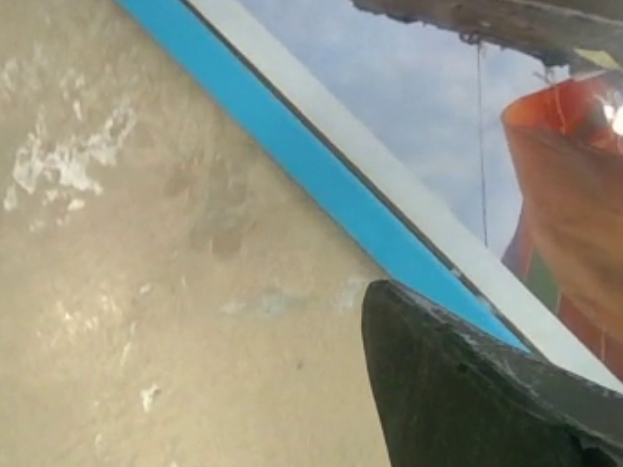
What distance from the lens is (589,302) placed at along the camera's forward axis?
1.250ft

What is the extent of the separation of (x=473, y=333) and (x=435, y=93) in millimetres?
271

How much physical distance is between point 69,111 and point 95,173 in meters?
0.03

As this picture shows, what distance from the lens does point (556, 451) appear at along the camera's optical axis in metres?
0.09

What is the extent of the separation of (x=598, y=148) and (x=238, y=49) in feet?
0.55

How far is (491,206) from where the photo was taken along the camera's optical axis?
38.1cm

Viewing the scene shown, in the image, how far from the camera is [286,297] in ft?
1.24

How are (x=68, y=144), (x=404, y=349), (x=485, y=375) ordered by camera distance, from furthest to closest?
(x=68, y=144), (x=404, y=349), (x=485, y=375)

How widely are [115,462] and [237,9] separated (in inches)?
8.87

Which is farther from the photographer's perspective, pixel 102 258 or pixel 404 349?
pixel 102 258

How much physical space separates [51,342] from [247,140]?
136 mm

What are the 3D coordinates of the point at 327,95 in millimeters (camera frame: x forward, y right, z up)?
(377, 7, 66)

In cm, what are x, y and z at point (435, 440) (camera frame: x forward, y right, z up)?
(11.9, 1.7, -2.9)

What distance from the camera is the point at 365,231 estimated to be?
14.53 inches

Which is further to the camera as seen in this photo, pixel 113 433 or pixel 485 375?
pixel 113 433

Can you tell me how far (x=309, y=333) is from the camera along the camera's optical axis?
0.38 metres

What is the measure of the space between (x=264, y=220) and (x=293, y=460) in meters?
0.11

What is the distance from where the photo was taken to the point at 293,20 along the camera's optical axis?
375mm

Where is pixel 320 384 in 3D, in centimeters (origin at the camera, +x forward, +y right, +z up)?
(38.1, 0.2, -7.0)

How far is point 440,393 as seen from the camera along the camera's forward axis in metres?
0.12

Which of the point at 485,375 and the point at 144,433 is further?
the point at 144,433

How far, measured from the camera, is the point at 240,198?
14.80 inches

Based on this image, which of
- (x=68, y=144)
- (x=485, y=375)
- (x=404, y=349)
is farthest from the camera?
(x=68, y=144)
